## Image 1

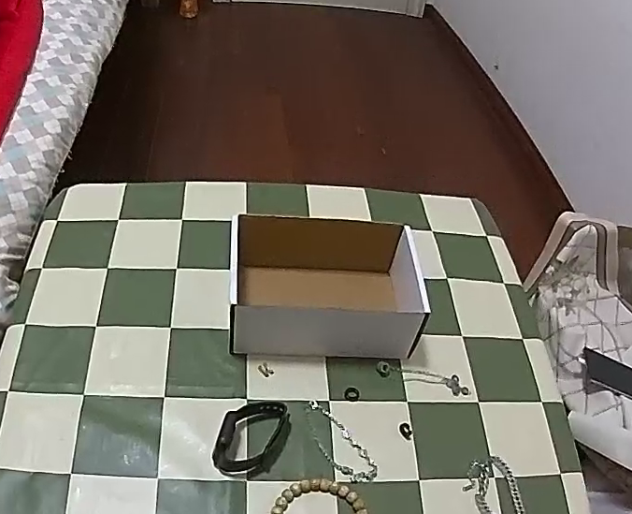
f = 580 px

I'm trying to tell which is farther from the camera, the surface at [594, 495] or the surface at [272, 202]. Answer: Checking the surface at [594, 495] against the surface at [272, 202], the farther from the camera turns out to be the surface at [594, 495].
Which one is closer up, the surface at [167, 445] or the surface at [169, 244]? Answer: Looking at the surface at [167, 445] and the surface at [169, 244], the camera sits closer to the surface at [167, 445].
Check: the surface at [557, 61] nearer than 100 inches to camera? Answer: Yes
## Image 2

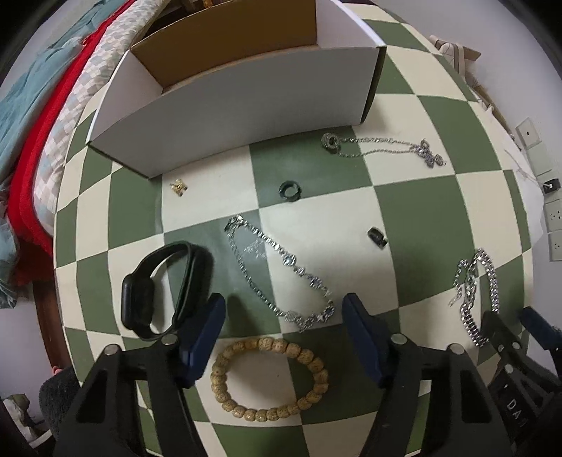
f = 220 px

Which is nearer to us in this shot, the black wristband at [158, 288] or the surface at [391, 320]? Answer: From the camera's viewpoint, the closer of the black wristband at [158, 288] and the surface at [391, 320] is the surface at [391, 320].
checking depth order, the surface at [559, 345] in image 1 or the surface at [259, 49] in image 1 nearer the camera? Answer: Between the surface at [559, 345] in image 1 and the surface at [259, 49] in image 1, the one closer to the camera is the surface at [559, 345] in image 1.
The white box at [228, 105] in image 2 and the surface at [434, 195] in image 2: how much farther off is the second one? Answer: The surface at [434, 195] in image 2 is farther from the camera than the white box at [228, 105] in image 2 by 0.9 inches.
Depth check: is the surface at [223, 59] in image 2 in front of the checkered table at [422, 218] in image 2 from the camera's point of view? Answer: No
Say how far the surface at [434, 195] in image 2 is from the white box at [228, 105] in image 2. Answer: The surface at [434, 195] in image 2 and the white box at [228, 105] in image 2 are 5.8 inches apart.
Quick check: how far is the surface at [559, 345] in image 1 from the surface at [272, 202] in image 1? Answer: From the surface at [559, 345] in image 1 to the surface at [272, 202] in image 1 it is 23.3 inches.
